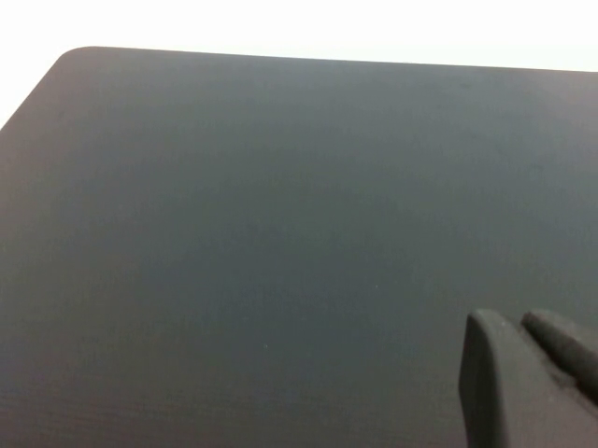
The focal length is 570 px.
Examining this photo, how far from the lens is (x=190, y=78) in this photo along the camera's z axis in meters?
0.543

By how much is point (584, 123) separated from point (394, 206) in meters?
0.183

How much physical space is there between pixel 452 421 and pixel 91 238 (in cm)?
24.9

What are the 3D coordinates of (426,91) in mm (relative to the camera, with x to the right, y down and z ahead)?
(110, -121, 500)

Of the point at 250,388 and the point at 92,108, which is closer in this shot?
the point at 250,388

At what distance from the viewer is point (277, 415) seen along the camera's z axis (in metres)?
0.258

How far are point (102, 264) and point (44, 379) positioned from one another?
8.2 cm

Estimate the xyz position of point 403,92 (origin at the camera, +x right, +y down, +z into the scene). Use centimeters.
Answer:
(9.0, -12.1, 50.1)

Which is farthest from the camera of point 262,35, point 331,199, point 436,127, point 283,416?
point 262,35

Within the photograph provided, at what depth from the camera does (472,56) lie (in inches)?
22.33

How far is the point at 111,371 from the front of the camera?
0.942ft

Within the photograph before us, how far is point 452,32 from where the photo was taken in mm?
557

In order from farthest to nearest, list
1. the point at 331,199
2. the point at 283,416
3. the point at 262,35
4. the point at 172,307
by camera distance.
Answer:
the point at 262,35, the point at 331,199, the point at 172,307, the point at 283,416

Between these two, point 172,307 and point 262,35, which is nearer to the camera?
point 172,307

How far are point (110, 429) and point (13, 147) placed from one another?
0.294 m

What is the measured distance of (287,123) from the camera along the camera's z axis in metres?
0.469

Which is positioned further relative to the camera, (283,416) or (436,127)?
(436,127)

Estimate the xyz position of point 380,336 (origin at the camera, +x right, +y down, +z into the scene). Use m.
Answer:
(0.040, 0.054, 0.285)

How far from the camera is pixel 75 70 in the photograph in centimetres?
56.9

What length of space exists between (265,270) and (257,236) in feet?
0.108

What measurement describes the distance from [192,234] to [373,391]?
16.4 cm

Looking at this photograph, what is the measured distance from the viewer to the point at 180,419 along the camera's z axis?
0.263 meters

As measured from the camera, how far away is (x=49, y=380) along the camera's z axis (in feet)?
0.945
